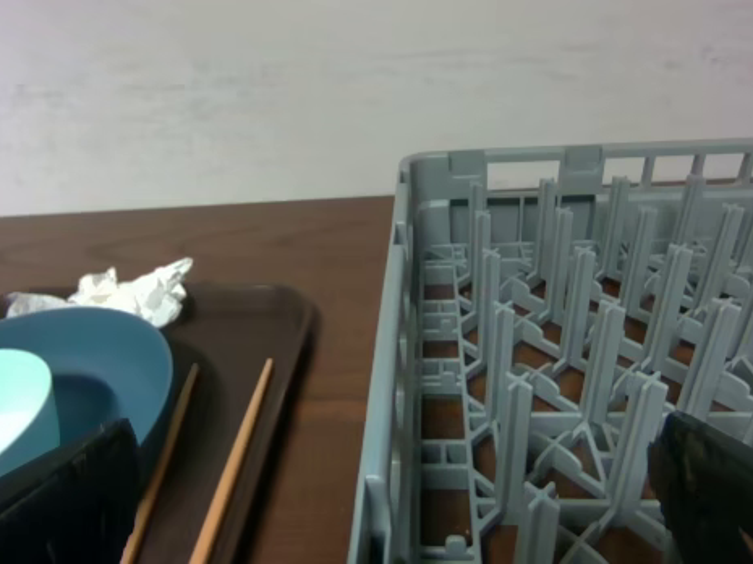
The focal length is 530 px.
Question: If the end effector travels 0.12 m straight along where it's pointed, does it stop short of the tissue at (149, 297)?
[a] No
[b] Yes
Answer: [b]

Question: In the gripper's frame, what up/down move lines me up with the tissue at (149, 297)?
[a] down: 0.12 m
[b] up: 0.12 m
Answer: [a]

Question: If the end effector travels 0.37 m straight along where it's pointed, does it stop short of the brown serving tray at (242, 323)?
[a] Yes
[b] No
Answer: [b]

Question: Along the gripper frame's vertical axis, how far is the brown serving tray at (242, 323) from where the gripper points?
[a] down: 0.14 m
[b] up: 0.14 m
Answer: [a]

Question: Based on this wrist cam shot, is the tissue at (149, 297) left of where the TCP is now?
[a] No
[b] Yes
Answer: [b]

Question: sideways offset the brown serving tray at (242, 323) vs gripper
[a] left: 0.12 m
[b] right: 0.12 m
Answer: [a]

